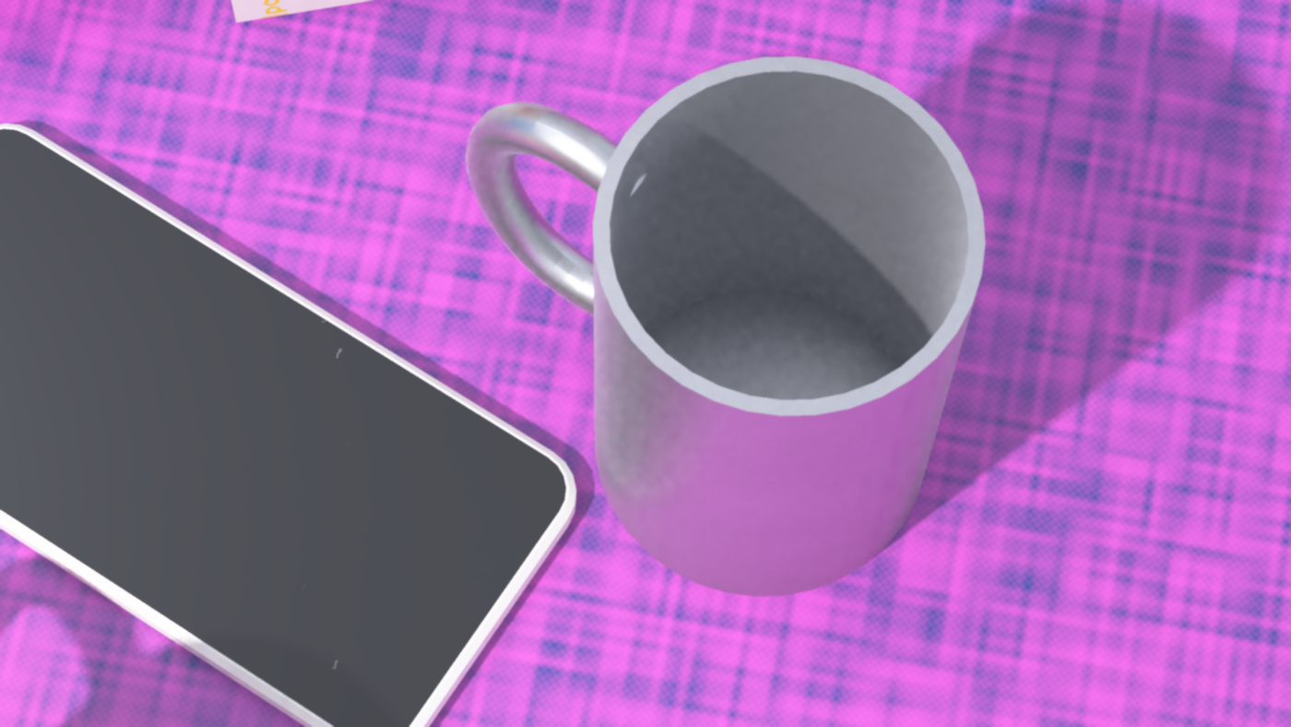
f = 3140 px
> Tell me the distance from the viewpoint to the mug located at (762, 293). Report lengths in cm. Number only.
67.6
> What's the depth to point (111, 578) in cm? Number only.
64.7
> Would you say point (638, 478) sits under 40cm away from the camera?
No.
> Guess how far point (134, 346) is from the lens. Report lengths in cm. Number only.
66.5
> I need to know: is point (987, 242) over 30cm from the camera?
Yes.
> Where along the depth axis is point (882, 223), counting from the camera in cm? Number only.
62.4
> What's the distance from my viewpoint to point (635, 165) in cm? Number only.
58.2
